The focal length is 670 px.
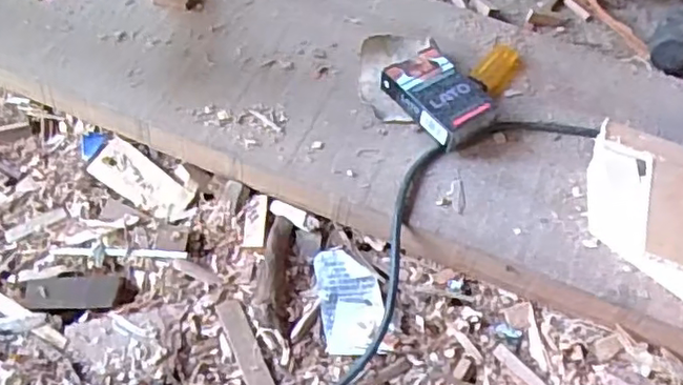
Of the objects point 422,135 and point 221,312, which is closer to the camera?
point 221,312

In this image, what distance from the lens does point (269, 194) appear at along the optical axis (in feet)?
1.784

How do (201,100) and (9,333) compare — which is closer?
(9,333)

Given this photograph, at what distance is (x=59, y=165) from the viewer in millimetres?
565

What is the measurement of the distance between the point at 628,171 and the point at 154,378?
384 millimetres

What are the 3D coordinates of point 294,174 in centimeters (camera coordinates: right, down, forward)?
(-3.7, -1.4, 52.3)

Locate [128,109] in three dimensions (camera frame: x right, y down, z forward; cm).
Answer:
(-17.6, -6.8, 55.1)

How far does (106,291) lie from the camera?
508 mm

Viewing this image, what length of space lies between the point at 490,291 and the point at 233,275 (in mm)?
198

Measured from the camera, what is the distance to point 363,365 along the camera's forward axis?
0.477 metres

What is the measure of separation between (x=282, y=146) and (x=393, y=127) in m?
0.097

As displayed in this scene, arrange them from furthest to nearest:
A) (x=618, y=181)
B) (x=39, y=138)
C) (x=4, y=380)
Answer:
1. (x=39, y=138)
2. (x=618, y=181)
3. (x=4, y=380)

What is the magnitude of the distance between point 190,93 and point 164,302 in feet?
0.588

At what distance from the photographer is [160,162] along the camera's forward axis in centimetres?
56.8

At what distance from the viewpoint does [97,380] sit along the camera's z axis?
0.467 meters

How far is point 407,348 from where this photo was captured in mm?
495

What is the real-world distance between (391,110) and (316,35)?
0.118 metres

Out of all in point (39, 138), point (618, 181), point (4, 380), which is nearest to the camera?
point (4, 380)

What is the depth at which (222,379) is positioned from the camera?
48.2 cm

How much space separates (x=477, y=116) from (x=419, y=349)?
0.194m

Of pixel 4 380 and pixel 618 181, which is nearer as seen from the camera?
pixel 4 380

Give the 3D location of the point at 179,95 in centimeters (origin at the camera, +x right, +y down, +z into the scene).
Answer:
(-13.7, -8.2, 56.4)

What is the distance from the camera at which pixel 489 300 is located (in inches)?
20.19
